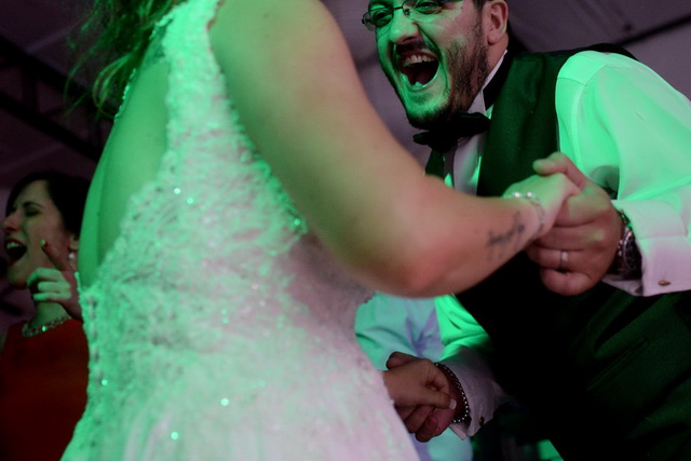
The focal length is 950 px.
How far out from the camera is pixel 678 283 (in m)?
1.56

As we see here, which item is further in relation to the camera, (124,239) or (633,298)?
(633,298)

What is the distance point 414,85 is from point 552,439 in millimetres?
903

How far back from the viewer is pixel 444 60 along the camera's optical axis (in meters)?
2.32

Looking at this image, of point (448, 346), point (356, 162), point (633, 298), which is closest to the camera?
point (356, 162)

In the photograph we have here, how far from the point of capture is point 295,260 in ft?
3.69

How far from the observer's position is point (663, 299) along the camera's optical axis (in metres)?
1.76

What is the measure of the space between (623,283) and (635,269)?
33mm

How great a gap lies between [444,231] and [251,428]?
0.96 feet

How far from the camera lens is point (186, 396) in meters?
1.04

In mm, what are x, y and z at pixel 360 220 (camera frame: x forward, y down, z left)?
(982, -10, -15)

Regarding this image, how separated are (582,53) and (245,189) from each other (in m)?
1.10

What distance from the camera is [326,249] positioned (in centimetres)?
115

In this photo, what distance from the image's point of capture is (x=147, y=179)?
3.75 ft

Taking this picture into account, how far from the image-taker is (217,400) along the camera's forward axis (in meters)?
1.03

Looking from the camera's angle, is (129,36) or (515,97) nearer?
(129,36)

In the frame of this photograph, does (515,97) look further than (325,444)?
Yes

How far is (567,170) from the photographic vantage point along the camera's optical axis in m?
1.43

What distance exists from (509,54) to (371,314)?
1557 mm

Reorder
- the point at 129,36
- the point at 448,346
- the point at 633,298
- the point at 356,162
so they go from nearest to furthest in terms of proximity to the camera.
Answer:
1. the point at 356,162
2. the point at 129,36
3. the point at 633,298
4. the point at 448,346

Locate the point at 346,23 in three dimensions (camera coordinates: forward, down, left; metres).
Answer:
(5.29, -1.16, 0.00)

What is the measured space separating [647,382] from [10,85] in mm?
7895

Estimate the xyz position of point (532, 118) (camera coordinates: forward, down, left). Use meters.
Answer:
(1.95, -0.23, -0.38)
